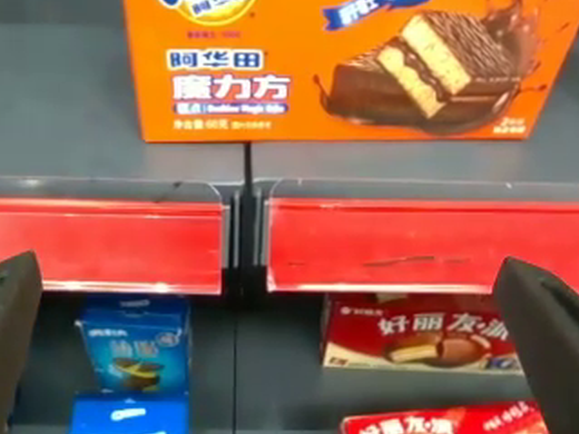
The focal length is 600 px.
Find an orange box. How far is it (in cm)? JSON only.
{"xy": [331, 53], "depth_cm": 23.4}
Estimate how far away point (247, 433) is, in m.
0.578
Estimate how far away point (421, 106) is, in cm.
25.1
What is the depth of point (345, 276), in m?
0.256
